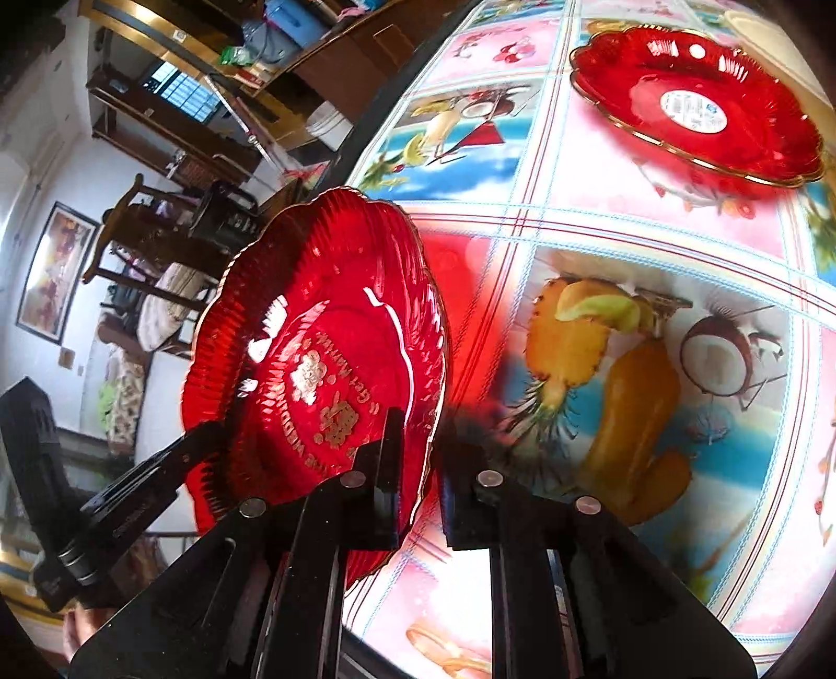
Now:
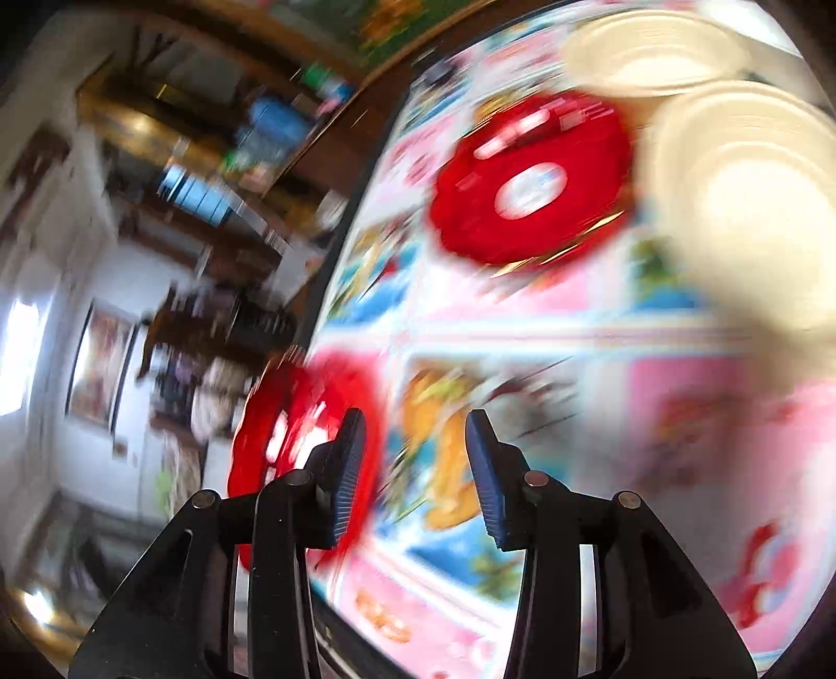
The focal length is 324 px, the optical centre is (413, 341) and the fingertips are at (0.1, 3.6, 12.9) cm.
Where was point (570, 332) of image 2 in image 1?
[766, 277]
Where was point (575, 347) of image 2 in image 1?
[774, 296]
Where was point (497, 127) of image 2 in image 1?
[652, 40]
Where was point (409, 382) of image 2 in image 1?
[540, 286]
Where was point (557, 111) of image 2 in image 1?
[718, 57]
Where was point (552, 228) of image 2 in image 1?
[730, 158]
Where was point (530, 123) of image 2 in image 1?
[691, 51]
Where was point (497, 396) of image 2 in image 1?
[698, 335]
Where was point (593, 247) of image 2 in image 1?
[775, 196]
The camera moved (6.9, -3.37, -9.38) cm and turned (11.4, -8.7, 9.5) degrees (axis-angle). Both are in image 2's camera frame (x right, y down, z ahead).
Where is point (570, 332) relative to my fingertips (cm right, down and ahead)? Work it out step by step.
Match in image 1: (766, 277)
Lens distortion: too large to triangulate
Depth ≈ 14.1 cm
Right of the camera ≈ 7.5 cm
Down from the camera ≈ -0.4 cm
Offset = (right, down, depth) - fingertips = (7.5, -0.4, 14.1) - (0.1, 3.6, 12.9) = (7.4, -4.0, 1.2) cm
Between the fingers? no
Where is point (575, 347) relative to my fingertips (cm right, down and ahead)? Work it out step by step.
Match in image 1: (774, 296)
Lens distortion: too large to triangulate
Depth ≈ 13.7 cm
Right of the camera ≈ 7.5 cm
Down from the camera ≈ 0.3 cm
Offset = (right, down, depth) - fingertips = (7.5, 0.3, 13.7) - (0.1, 3.6, 12.9) = (7.4, -3.3, 0.8) cm
Between the fingers? no
